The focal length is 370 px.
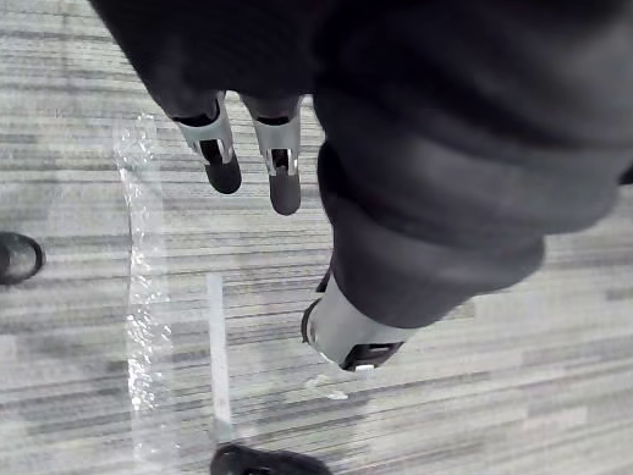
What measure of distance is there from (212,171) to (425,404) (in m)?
0.586

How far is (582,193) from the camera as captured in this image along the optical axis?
65 millimetres

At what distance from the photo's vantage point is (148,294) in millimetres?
512

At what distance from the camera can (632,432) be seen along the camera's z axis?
75.4 centimetres

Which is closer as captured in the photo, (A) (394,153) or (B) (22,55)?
(A) (394,153)

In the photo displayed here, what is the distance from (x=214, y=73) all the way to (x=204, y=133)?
0.179 ft

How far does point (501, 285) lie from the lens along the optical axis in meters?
0.082

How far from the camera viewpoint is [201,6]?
0.073 m

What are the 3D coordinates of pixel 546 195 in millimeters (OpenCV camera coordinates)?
(40, -7, 64)

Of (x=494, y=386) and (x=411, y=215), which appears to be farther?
(x=494, y=386)

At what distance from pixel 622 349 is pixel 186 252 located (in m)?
0.896

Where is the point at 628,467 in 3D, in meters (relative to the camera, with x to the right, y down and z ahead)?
(0.671, 0.494, 0.745)

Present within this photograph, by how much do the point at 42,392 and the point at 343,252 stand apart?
0.557m

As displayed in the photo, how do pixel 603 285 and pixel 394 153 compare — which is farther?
pixel 603 285

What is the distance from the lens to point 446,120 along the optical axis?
5.6 cm

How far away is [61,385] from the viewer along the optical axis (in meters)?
0.477

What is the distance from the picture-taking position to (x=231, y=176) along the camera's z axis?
7.43 inches

